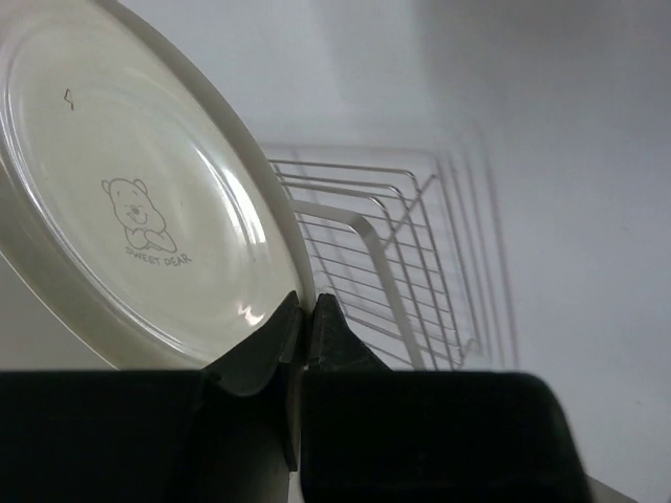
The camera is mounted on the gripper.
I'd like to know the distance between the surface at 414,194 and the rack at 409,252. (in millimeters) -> 88
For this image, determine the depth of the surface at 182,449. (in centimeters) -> 4
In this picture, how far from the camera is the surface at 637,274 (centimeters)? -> 29
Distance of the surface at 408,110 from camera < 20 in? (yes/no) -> Yes
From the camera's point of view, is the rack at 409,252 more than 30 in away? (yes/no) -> No
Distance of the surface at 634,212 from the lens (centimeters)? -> 27
